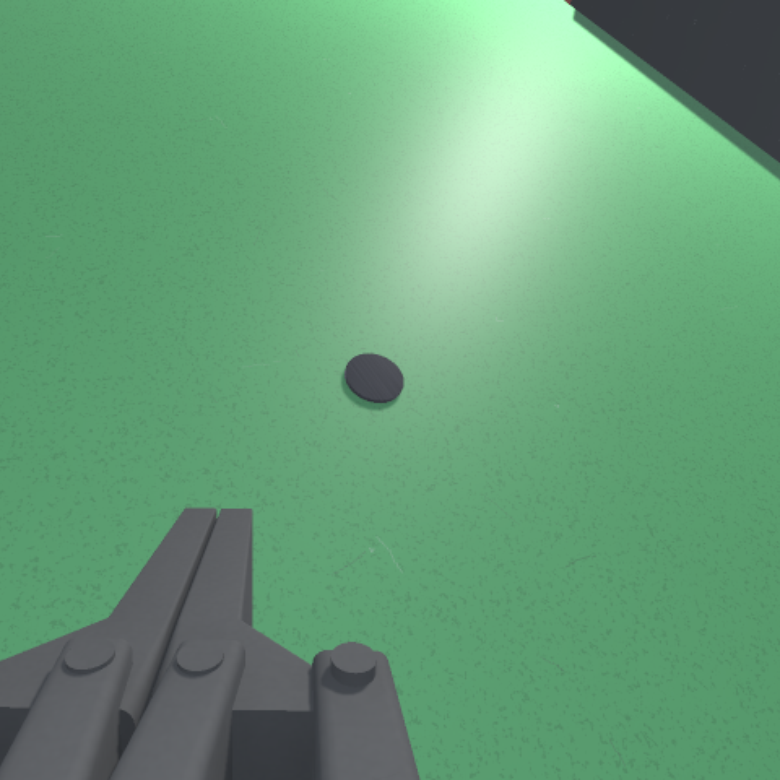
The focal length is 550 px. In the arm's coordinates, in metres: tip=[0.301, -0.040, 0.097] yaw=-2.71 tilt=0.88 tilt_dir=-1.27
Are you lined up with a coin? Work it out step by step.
Coin: at (374, 377)
Where the gripper would land if it went straight down: (207, 659)
Gap right in the picture ≈ 0.054 m
Gap up in the picture ≈ 0.110 m
Picture right, in the arm's axes = (cos(yaw), sin(yaw)) = (cos(-2.71), sin(-2.71)) = (-0.908, -0.418)
Picture up, in the arm's axes = (-sin(yaw), cos(yaw)) = (0.418, -0.908)
Move = gap right × picture right + gap up × picture up = 0.054 × (-0.908, -0.418) + 0.110 × (0.418, -0.908) = (-0.003, -0.122) m
Target = tip + move = (0.301, -0.040) + (-0.003, -0.122) = (0.298, -0.162) m
Distance to move = √((-0.003)² + (-0.122)²) = 0.122 m
Lined up (within 0.02 m)? 0.122 ≥ 0.02, so no
